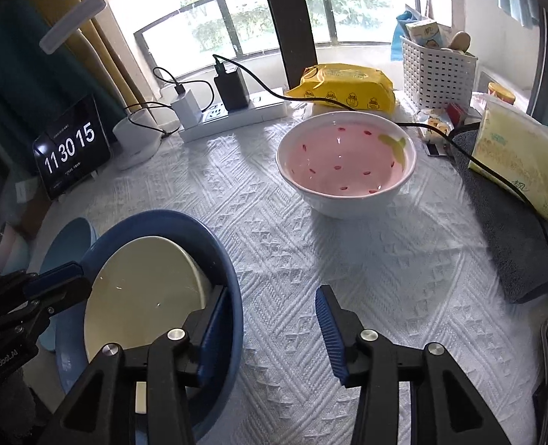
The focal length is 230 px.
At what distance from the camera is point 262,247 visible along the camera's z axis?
211 mm

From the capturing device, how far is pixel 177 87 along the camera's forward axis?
1.013 ft

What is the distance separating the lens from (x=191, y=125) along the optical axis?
346 mm

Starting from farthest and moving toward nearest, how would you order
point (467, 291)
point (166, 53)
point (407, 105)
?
point (166, 53)
point (407, 105)
point (467, 291)

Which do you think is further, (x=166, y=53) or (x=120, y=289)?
(x=166, y=53)

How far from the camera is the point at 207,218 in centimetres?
25.0

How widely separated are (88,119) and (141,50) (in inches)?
66.75

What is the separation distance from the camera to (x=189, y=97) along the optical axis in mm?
322

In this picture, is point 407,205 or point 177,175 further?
point 177,175

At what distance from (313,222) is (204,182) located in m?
0.156

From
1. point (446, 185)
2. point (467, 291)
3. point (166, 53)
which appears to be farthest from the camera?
point (166, 53)

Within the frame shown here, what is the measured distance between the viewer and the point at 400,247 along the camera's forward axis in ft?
0.575

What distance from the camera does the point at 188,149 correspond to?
34.8 cm

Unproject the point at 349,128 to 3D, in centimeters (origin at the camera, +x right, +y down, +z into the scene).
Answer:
(7.7, -9.7, 21.8)

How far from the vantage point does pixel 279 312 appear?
172mm

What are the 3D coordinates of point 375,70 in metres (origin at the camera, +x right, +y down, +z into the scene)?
(0.148, -0.224, 0.263)

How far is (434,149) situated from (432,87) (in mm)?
97

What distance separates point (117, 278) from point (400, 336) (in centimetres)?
21.5

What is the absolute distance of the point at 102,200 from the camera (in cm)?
33.9

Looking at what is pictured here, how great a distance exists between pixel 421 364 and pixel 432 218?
16.6 centimetres

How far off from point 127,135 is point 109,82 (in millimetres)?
136

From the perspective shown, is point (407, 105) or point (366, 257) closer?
point (366, 257)

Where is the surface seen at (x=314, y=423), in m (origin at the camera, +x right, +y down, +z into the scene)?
(0.028, 0.139, 0.114)
